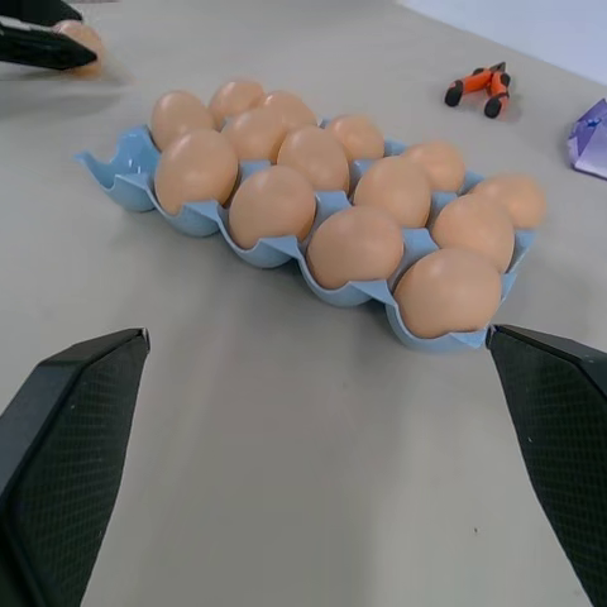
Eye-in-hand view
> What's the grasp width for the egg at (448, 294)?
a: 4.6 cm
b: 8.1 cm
a
